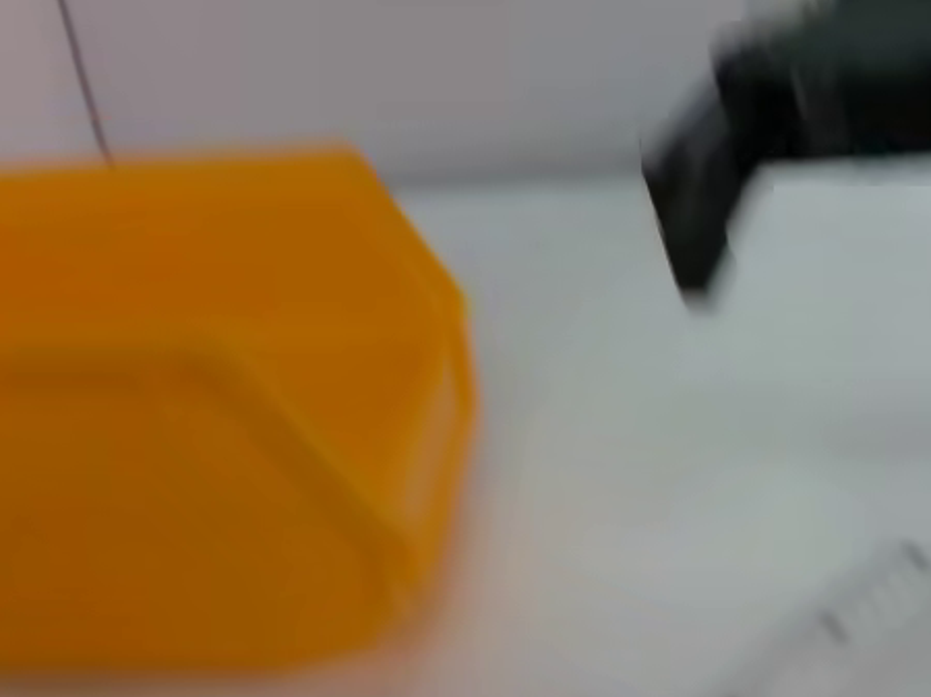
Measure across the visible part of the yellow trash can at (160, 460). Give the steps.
Physical span ≈ 17.3 cm
Opposite edges: (156, 160), (164, 671)
Apparent span = sqrt((164 - 156)^2 + (671 - 160)^2) = 511 px
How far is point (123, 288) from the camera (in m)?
0.460
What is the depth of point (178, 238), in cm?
44.9
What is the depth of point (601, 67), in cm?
73.5
